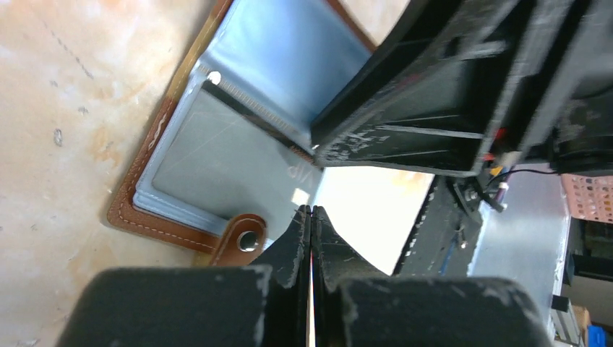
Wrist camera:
(1) Say whether the surface at x=388, y=129 is located less than 70 mm from the camera that shot this.
Solution: no
(2) Distance from the surface at x=178, y=32 to the surface at x=510, y=47? A rough figure will do. Tell me briefly.
Solution: Somewhere around 139 mm.
(3) How far into the scene is the surface at x=31, y=36, counting from the camera? A rough figure will do. Tell me briefly.
Solution: Looks like 108 mm.
(4) Estimate depth: the surface at x=510, y=47. A rough figure will do. Tell me briefly.
Solution: Roughly 116 mm from the viewpoint.
(5) Tell me the distance from the viewpoint to the surface at x=332, y=217. A rough figure will do. Tell me briefly.
Solution: The depth is 209 mm.
(6) How much distance separates the camera from the surface at x=572, y=58? A rough figure will do. Tell me briefly.
Solution: Maybe 114 mm.
